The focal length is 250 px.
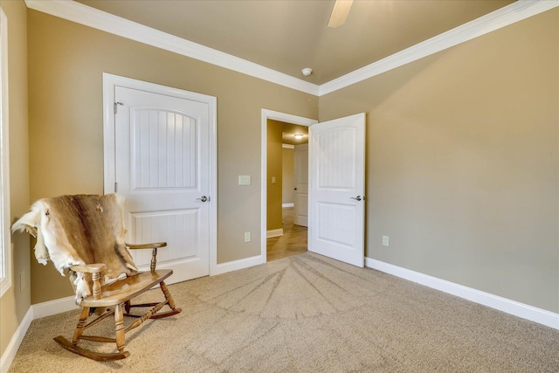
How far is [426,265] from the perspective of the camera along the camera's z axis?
266cm

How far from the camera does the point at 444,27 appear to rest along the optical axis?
2.33 metres

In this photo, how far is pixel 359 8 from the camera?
2.08 meters

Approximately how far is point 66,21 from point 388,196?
11.8 feet

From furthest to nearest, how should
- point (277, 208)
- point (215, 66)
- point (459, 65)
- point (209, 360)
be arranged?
1. point (277, 208)
2. point (215, 66)
3. point (459, 65)
4. point (209, 360)

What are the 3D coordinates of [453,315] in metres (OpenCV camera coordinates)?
(1.46, 1.08, 2.06)

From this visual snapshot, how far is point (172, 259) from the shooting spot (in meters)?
2.63

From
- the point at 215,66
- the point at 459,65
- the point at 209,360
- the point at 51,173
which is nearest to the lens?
the point at 209,360

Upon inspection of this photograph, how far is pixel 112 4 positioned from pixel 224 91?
1.21 metres

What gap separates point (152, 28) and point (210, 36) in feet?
1.81

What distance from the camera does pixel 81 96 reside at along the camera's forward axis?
2.13 m

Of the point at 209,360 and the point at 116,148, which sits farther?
the point at 116,148

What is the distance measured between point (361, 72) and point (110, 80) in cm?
284

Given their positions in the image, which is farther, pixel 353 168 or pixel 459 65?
pixel 353 168

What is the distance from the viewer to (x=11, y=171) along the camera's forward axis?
5.26 ft

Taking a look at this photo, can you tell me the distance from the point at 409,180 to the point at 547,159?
108 cm

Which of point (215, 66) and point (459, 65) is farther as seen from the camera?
point (215, 66)

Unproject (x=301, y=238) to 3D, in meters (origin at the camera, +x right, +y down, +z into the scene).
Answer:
(0.43, 1.02, 4.77)

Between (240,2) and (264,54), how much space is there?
2.76 ft

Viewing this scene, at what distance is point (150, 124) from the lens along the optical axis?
8.03 feet

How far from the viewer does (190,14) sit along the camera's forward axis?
2184 millimetres

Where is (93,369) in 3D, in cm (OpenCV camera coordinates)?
(-110, 109, 145)

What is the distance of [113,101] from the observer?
2244 mm
